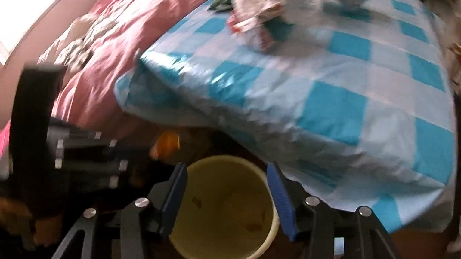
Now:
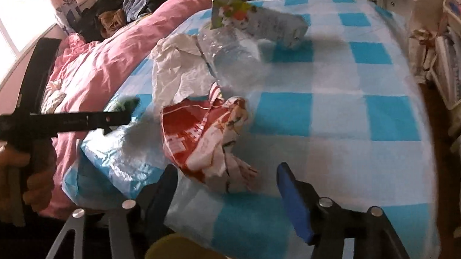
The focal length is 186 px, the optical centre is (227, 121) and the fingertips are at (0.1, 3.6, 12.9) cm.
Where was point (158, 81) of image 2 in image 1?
[243, 5]
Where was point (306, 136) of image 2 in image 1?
[367, 61]
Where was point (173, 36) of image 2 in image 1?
out of view
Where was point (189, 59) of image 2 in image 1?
out of view
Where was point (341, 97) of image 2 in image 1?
[391, 48]
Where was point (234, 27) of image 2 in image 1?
out of view
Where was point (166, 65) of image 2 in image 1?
out of view
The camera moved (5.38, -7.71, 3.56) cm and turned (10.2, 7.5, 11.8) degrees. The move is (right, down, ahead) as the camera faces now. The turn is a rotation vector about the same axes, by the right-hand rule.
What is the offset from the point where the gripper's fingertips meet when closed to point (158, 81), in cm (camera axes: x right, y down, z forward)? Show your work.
Same point in image 1: (243, 5)
Lens distortion: too large to triangulate
Depth by eye: about 25.3 cm
Right of the camera: about -10.1 cm
Down from the camera: about -5.9 cm
Offset = (right, down, depth) - fingertips = (-10.1, -5.9, 25.3) - (0.1, 3.6, 12.9) = (-10.2, -9.5, 12.4) cm
Between the fingers? no
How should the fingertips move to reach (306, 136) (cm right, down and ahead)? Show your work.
Same point in image 1: (367, 61)
Lens distortion: too large to triangulate
Depth by eye: about 14.8 cm
Right of the camera: about 6.7 cm
Down from the camera: about 1.3 cm
Offset = (right, down, depth) - fingertips = (6.7, 1.3, 14.8) - (0.1, 3.6, 12.9) = (6.6, -2.3, 1.9) cm
Between the fingers? no
